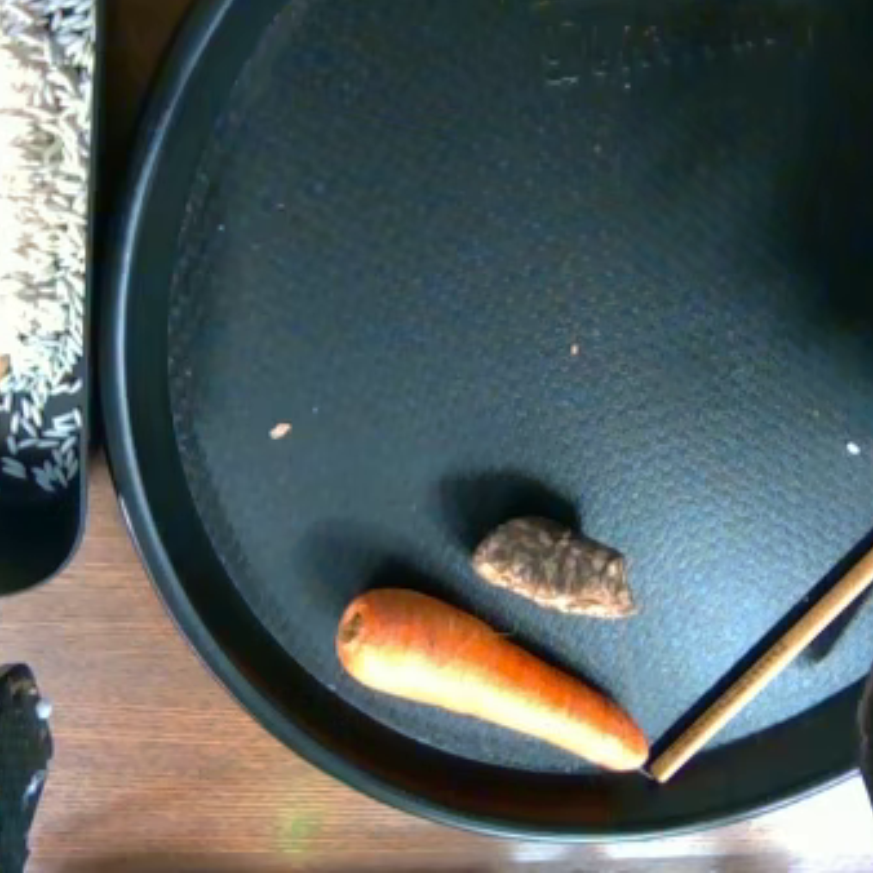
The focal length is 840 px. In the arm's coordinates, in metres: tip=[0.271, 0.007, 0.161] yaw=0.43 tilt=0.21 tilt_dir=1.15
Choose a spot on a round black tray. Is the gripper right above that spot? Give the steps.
Round black tray: pixel (665, 254)
Spot straight below the gripper: (367, 346)
Offset right in the picture: about 0.094 m
Offset up in the picture: about 0.026 m
Picture right, in the arm's axes = (cos(yaw), sin(yaw)) = (cos(0.43), sin(0.43)) = (0.909, 0.417)
Picture up, in the arm's axes = (-sin(yaw), cos(yaw)) = (-0.417, 0.909)
Move = offset right * picture right + offset up * picture up = 0.094 * (0.909, 0.417) + 0.026 * (-0.417, 0.909) = (0.075, 0.063) m
Goal = tip + move = (0.271, 0.007) + (0.075, 0.063) = (0.346, 0.070) m
Distance to move = sqrt(0.075^2 + 0.063^2) = 0.098 m
Lined up (within 0.02 m)? 0.098 >= 0.02, so no
